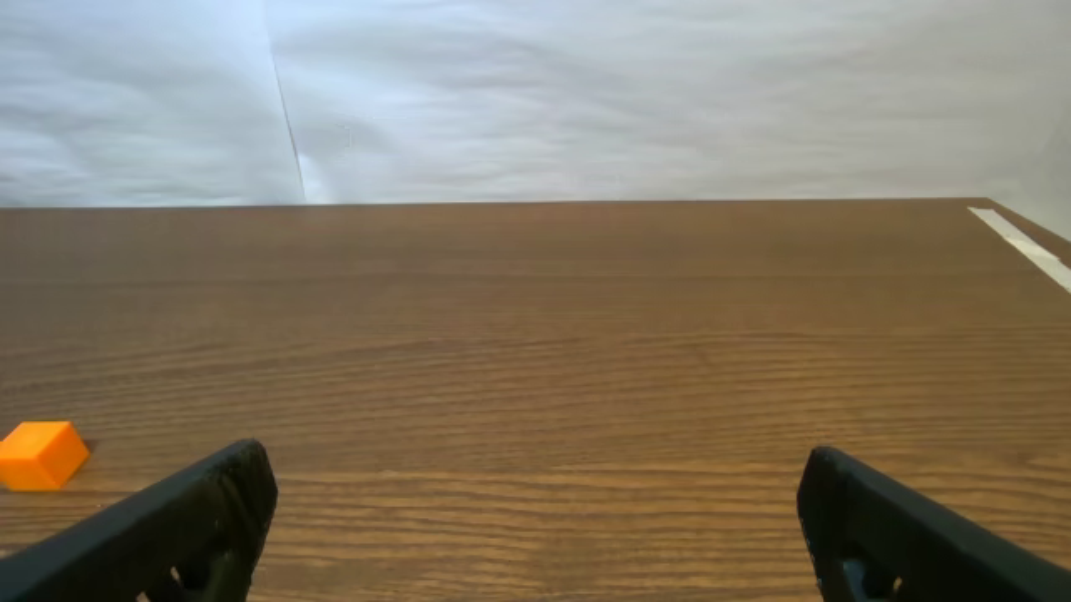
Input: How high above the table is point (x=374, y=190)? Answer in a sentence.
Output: Its height is 1.7 centimetres.
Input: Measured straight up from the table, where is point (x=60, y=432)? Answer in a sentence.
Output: Its height is 2.5 centimetres.
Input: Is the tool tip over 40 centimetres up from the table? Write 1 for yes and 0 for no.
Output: 0
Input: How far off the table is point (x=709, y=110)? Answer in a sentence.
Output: It's 10.3 centimetres up.
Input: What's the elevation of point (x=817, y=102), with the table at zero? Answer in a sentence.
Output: It's 11.1 centimetres up.
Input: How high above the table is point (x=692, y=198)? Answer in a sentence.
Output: It's 0.0 centimetres up.
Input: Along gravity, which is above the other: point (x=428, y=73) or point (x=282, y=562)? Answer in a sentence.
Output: It's point (x=428, y=73).
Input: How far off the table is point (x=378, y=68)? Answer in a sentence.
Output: Its height is 14.7 centimetres.
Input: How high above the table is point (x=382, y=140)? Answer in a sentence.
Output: Its height is 7.4 centimetres.
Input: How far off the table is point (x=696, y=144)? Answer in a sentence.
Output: Its height is 6.7 centimetres.
